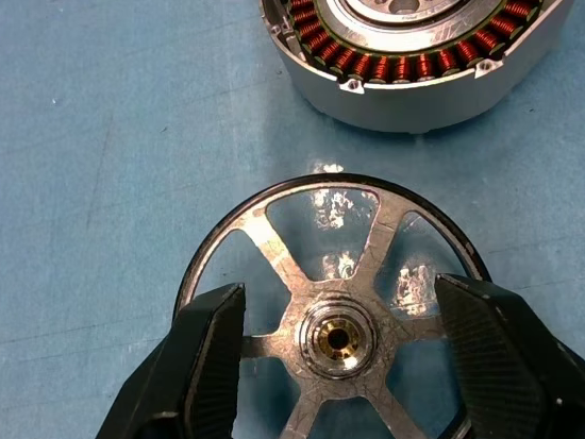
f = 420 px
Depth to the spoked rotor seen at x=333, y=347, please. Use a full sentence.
The depth of the spoked rotor seen at x=333, y=347 is 9.9 centimetres.
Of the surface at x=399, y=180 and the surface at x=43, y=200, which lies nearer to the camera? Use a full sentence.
From the camera's viewpoint, the closer of the surface at x=399, y=180 and the surface at x=43, y=200 is the surface at x=399, y=180.
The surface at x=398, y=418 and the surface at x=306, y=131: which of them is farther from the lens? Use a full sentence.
Given the surface at x=398, y=418 and the surface at x=306, y=131, the farther one from the lens is the surface at x=306, y=131.
